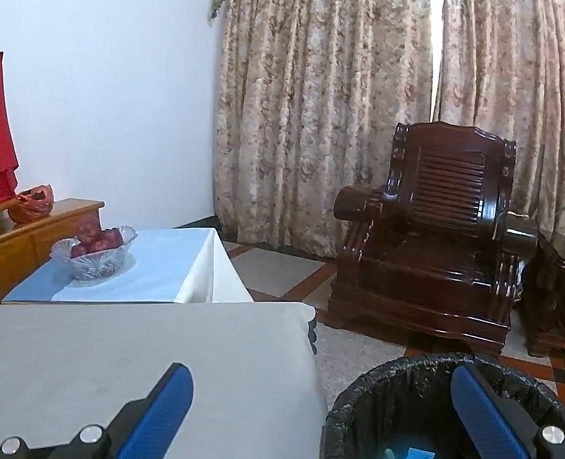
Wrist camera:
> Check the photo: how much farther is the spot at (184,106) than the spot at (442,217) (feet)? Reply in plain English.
The range offset of the spot at (184,106) beyond the spot at (442,217) is 2.5 ft.
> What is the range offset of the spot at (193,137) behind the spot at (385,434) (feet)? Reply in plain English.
Along the optical axis, the spot at (193,137) lies beyond the spot at (385,434) by 7.2 ft.
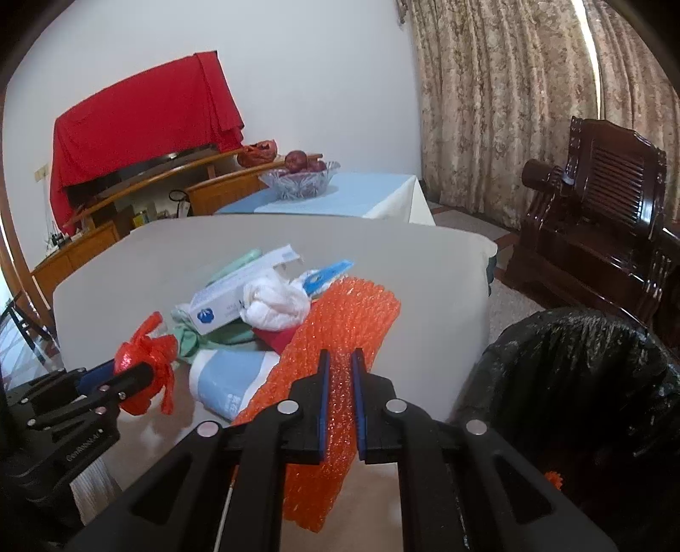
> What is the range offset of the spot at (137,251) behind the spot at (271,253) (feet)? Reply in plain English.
Along the optical axis, the spot at (137,251) lies beyond the spot at (271,253) by 1.1 ft.
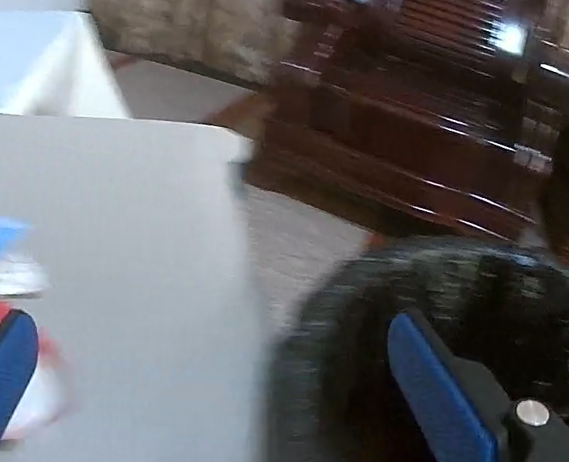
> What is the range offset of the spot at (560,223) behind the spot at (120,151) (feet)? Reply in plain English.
Along the optical axis, the spot at (560,223) lies beyond the spot at (120,151) by 3.1 ft.
